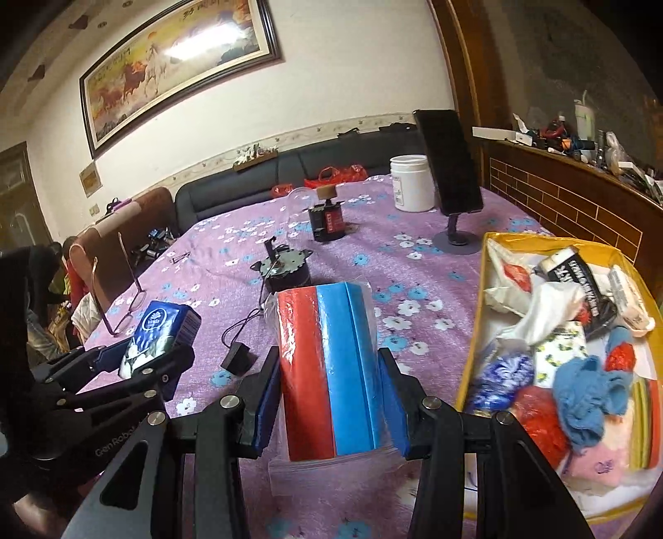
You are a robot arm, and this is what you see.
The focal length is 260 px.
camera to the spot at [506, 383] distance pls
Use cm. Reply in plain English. The spot at [506, 383] has a depth from the camera of 13.2 centimetres.
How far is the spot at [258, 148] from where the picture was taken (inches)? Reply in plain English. The distance from the camera to the spot at [258, 148] is 57.0 inches.
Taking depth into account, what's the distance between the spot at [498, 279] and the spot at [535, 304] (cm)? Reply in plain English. The distance of the spot at [498, 279] from the spot at [535, 304] is about 5.8 centimetres.
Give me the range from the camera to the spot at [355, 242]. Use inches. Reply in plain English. The spot at [355, 242] sits 16.0 inches from the camera.
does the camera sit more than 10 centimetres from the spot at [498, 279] yep
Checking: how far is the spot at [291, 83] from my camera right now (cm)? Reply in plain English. From the lens, the spot at [291, 83] is about 132.9 centimetres away.
